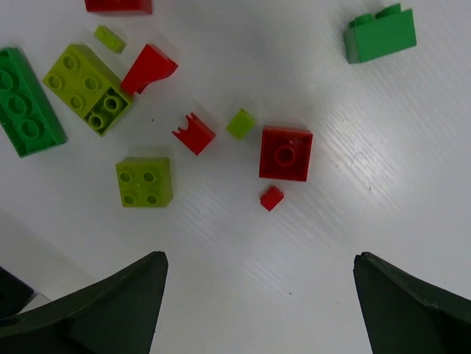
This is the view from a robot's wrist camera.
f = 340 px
Suppose the image is mirrored so that its left and right trade places. Is the green brick at (16, 97) then on the right or left side?
Options: left | right
right
If the image were flipped so that up becomes down, which side of the small red lego at (286, 148) would the green brick at (16, 97) be on, left or right?
Options: left | right
left
Turning the picture a quarter turn clockwise, is the yellow-green brick at (82, 81) then below or above the small red lego at (286, 148)?
Options: below | above
above
Suppose the planner mirrors the frame horizontally. Which side, left or right, holds the yellow-green brick at (82, 81)?
Options: left | right
right
